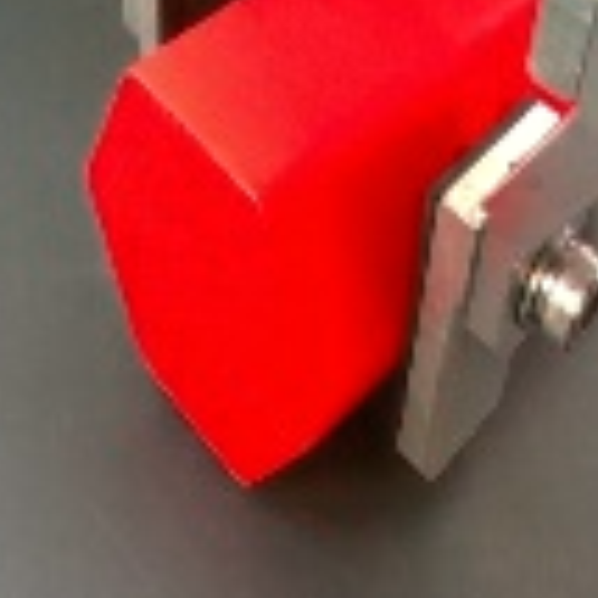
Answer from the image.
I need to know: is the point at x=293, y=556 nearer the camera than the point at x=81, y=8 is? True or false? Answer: True
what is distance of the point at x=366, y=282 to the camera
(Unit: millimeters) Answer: ~127 mm
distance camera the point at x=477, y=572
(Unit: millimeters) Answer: ~136 mm
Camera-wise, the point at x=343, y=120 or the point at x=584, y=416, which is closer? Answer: The point at x=343, y=120
